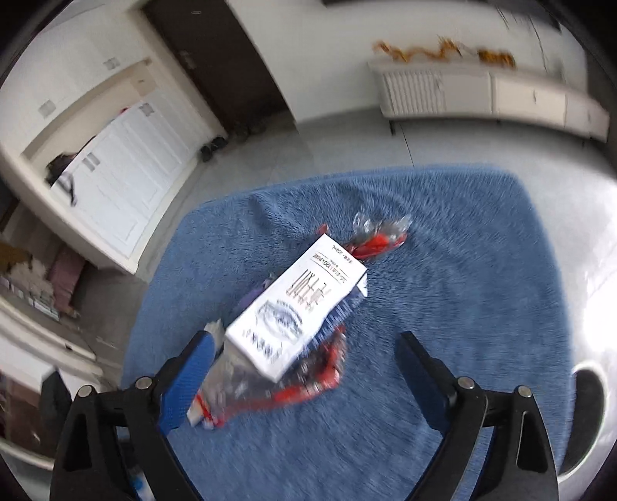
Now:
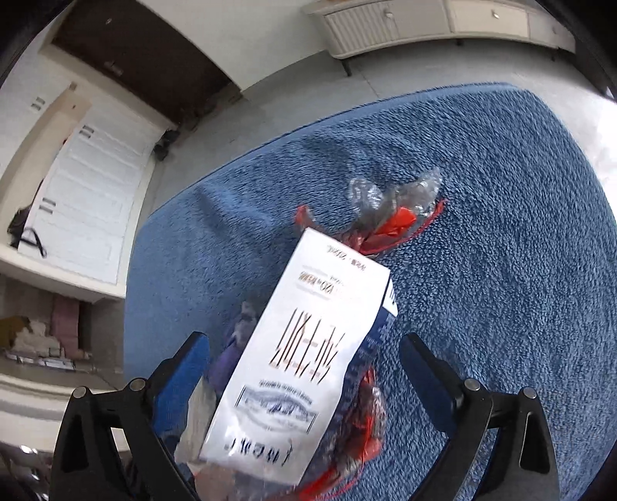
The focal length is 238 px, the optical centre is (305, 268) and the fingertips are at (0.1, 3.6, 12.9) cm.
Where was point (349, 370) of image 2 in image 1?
[328, 315]
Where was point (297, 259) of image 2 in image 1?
[313, 247]
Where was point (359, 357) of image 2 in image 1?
[336, 311]
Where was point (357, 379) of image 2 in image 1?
[332, 325]
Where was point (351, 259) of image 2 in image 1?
[344, 255]
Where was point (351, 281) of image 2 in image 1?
[341, 266]
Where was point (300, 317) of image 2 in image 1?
[308, 274]
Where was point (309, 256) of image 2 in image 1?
[321, 247]
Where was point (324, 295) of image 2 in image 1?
[324, 267]
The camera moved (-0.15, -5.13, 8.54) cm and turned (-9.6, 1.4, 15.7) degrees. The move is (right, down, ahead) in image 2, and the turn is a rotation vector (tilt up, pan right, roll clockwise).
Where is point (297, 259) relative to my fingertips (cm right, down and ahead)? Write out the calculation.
Match in image 1: (313, 247)
Lens distortion: small
Without the rotation = (313, 247) rotated by (9.6, -1.4, -15.7) degrees = (296, 206)
Disparity in y = 206 - 259 = -53 px
Pixels from centre = 206 - 268 = -62 px
Depth = (focal length * move down - pixels from centre * move ahead) / disparity = (238 * (-5.13) - (-62) * 8.54) / (-53) = (-1220.94 - (-529.48)) / (-53) = -691.46 / (-53) = 13.0 cm
Right of the camera = (x - centre x) * depth / focal length = (297 - 305) * 13.0 / 238 = -0.4 cm
Down from the camera = (y - centre y) * depth / focal length = (259 - 268) * 13.0 / 238 = -0.5 cm
Offset = (right, down, depth) - fingertips = (-0.4, -0.5, 13.0) - (0.1, 3.6, 12.9) = (-0.5, -4.1, 0.1) cm
Between the fingers? no
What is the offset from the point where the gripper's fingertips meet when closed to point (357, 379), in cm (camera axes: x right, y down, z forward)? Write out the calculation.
Match in image 1: (332, 325)
Lens distortion: too large to triangulate
Depth: about 11.0 cm
Right of the camera: about 2.7 cm
Down from the camera: about 5.7 cm
Offset = (right, down, depth) - fingertips = (2.7, 5.7, 11.0) - (0.1, 3.6, 12.9) = (2.6, 2.1, -1.9) cm
Between the fingers? maybe
